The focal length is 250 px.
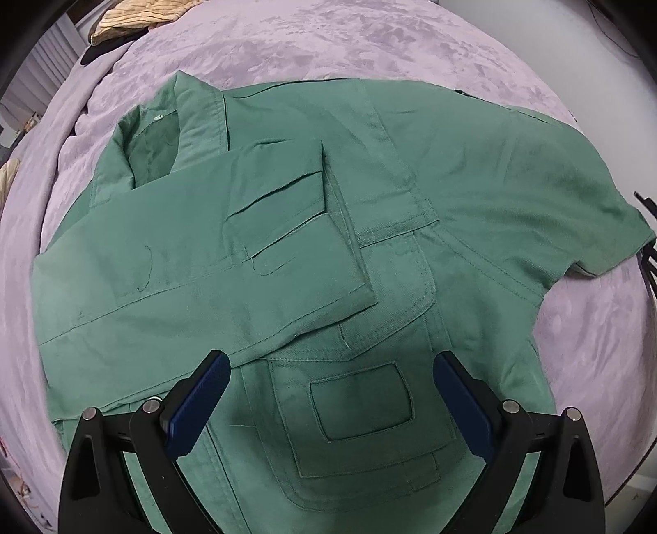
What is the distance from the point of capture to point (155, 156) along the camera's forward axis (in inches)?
6.71

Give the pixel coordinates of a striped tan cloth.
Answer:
(123,20)

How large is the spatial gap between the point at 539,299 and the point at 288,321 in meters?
0.149

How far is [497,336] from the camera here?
119mm

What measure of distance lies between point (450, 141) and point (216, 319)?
0.643ft

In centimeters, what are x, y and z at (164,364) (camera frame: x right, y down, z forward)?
(-11.2, 5.6, 13.7)

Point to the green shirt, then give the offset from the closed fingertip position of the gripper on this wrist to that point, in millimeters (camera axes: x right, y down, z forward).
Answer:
(287, 246), offset (-26, -55, 21)

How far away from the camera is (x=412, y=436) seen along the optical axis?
0.122 metres

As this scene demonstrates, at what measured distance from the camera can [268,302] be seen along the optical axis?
5.70 inches

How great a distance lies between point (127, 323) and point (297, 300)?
5.35 inches

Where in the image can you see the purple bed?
(329, 49)

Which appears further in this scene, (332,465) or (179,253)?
(179,253)

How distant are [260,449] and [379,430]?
0.237 feet

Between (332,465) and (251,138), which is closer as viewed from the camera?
(332,465)

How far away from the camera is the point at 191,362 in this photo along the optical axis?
0.138 m

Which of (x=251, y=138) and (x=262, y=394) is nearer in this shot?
(x=262, y=394)

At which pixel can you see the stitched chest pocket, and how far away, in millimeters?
[361, 406], 130 millimeters

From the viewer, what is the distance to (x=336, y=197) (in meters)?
0.156

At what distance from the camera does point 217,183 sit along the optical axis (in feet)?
0.534

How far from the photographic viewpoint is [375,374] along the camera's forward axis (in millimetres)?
134

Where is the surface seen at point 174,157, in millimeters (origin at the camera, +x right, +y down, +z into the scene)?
(-136, -106, 171)
